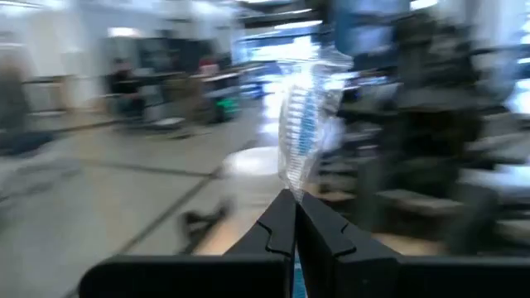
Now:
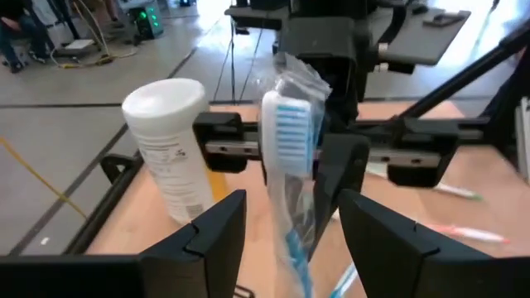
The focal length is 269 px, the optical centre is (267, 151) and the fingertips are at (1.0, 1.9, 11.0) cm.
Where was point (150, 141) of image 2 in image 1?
[247, 197]
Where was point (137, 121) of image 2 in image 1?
[242, 177]
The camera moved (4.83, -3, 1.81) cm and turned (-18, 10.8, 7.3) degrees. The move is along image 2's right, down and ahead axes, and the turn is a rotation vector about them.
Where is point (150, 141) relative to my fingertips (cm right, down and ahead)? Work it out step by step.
Same point in image 1: (247, 197)
Lens distortion: small
Without the rotation = (247, 197) rotated by (18, -10.8, -7.3) degrees = (195, 117)
Shift in x = 195 - 150 = 45 px
Pixels from centre = 195 - 267 = -72 px
Depth = (focal length · move right - pixels from centre · move ahead) / shift = (269 · 4.83 - (-72) · 1.81) / 45 = (1299.27 - (-130.32)) / 45 = 1429.59 / 45 = 31.8 cm
Right of the camera = (x - centre x) · depth / focal length = (150 - 267) · 31.8 / 269 = -13.8 cm
Down from the camera = (y - centre y) · depth / focal length = (141 - 151) · 31.8 / 269 = -1.2 cm
Offset = (right, down, depth) - fingertips = (-13.8, -1.2, 31.8) - (1.0, 1.9, 11.0) = (-14.8, -3.1, 20.8) cm
Is that point where the fingertips would close? no
